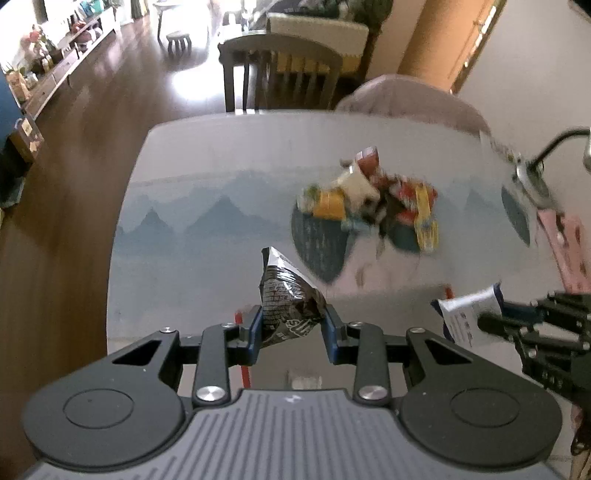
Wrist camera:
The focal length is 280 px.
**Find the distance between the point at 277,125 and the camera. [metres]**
I'd estimate 0.572 metres.

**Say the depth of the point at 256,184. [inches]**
Estimated at 19.3 inches.

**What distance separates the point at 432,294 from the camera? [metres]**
Depth: 0.343 metres.

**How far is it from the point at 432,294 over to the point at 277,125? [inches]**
It comes to 18.3 inches.

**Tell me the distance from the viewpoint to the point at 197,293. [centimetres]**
Somewhere near 39.0 centimetres.

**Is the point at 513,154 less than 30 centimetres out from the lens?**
No.

